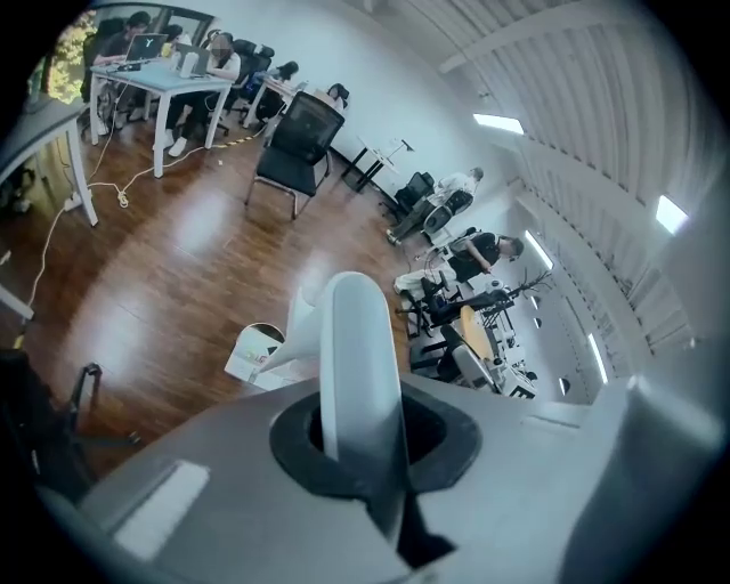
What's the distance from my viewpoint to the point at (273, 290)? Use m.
That's 1.106 m.
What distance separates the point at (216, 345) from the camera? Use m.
Looks like 0.730 m.
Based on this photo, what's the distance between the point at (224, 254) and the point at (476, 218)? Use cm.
My estimate is 512.0 cm.
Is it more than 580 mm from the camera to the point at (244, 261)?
yes
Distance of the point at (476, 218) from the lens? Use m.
The point at (476, 218) sits about 3.931 m away.
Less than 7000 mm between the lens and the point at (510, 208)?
yes
